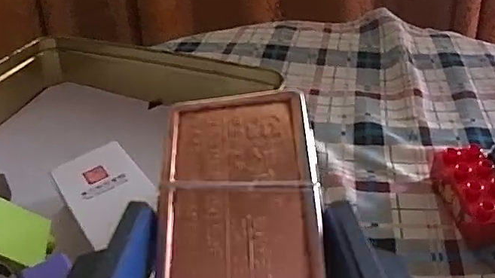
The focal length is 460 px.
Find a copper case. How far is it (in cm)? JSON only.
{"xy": [240, 276], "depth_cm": 10.1}
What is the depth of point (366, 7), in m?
0.680
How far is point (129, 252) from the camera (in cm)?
9.5
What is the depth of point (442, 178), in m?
0.238
